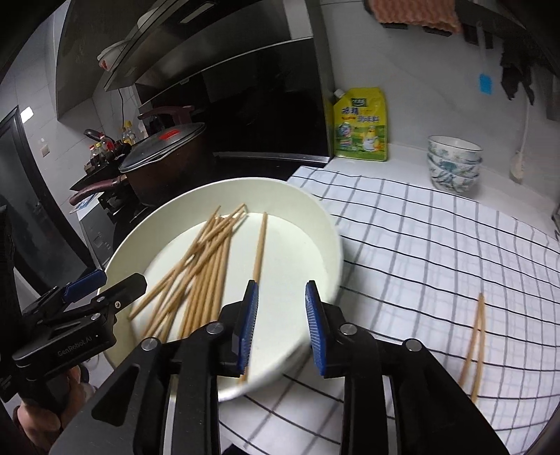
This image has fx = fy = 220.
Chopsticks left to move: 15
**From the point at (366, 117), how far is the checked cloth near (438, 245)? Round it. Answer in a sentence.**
In the real scene, the point at (366, 117) and the checked cloth near (438, 245) are separated by 33 cm, point to point.

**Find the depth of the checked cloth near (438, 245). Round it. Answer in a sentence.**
Measured from the camera, the checked cloth near (438, 245) is 24 cm away.

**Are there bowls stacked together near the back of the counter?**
Yes, patterned bowls are stacked near the back.

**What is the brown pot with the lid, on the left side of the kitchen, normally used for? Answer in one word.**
Cooking

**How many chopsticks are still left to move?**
15 chopsticks

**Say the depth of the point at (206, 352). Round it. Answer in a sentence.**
Looking through the camera, the point at (206, 352) is about 6 cm away.

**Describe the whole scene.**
This is a kitchen counter covered with a white cloth with a dark grid pattern, seen past black gripper fingers. A large pale tub holding several wooden sticks is on the left, and two more sticks lie on the cloth to the right. Behind them are a lidded pot, a black glossy panel, a yellow-green pouch and a stack of patterned bowls.

